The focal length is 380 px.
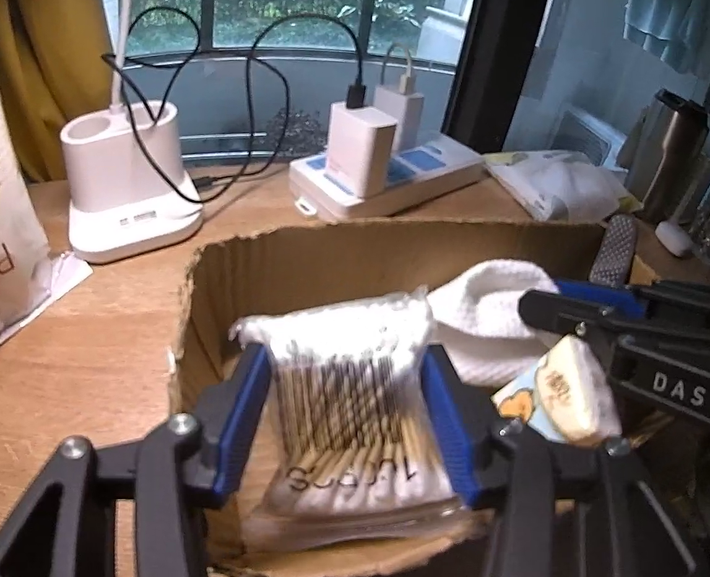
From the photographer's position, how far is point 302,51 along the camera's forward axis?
1.55m

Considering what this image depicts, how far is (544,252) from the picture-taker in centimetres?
21.2

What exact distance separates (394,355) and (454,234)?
9.7 cm

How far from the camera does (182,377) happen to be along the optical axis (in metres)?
0.11

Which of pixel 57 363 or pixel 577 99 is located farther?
pixel 577 99

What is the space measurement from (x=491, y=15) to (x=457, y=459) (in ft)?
1.60

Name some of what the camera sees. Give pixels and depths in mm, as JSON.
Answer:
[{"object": "torn cardboard box", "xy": [345, 247], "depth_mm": 173}, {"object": "small printed tissue pack", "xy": [561, 391], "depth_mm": 125}]

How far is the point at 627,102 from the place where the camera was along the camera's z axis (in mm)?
1506

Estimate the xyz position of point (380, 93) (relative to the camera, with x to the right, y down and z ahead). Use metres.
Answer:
(0.025, -0.175, 0.310)

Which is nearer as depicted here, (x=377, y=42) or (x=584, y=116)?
(x=377, y=42)

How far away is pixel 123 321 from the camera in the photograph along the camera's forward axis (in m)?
0.19

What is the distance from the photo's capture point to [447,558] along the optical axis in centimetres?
13.3

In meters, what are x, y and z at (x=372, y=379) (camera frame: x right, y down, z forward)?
(0.005, 0.026, 0.107)

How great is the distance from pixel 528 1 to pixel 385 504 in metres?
0.51

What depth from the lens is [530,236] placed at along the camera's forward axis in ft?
0.66

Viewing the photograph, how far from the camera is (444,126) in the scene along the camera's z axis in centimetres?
49.5

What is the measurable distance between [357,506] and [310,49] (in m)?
1.90

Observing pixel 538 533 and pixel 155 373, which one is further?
pixel 155 373
